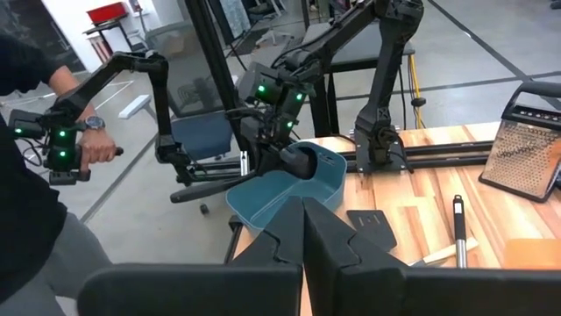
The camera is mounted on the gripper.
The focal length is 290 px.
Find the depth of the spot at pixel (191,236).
Somewhere near 6.2 ft.
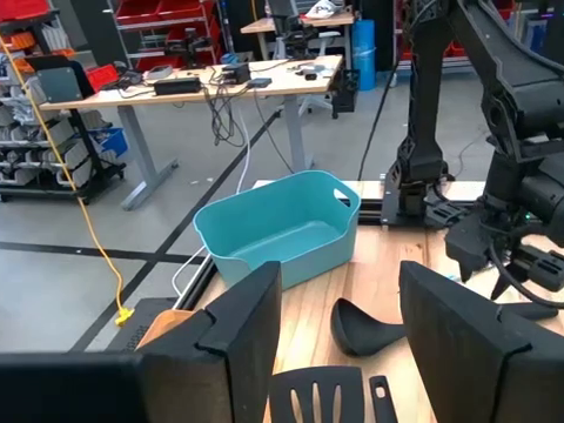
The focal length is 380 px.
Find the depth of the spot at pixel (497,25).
Somewhere near 1.4 ft.
